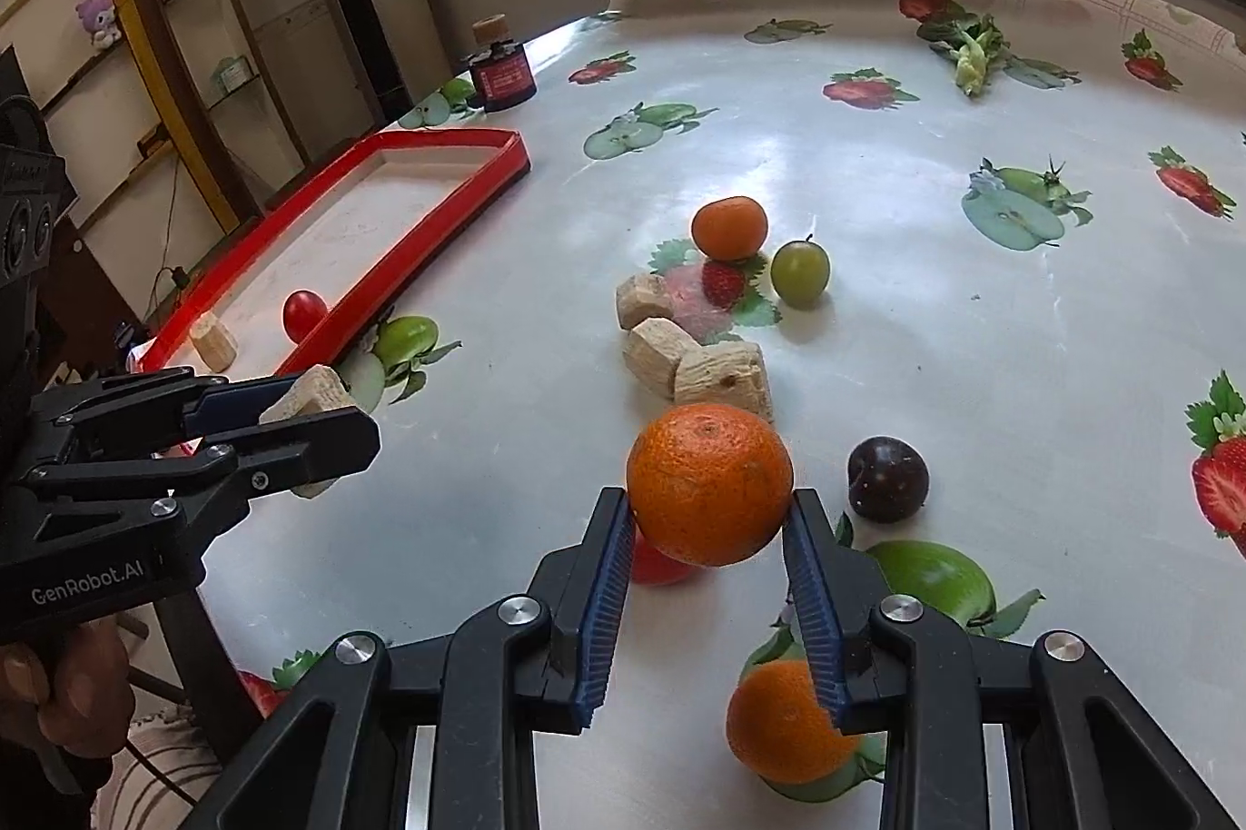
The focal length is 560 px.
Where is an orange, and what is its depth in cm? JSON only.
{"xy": [709, 485], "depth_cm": 10.6}
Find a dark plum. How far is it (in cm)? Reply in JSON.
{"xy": [888, 478], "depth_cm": 16.1}
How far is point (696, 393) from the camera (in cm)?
18.0
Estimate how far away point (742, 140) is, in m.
0.348
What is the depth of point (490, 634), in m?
0.071
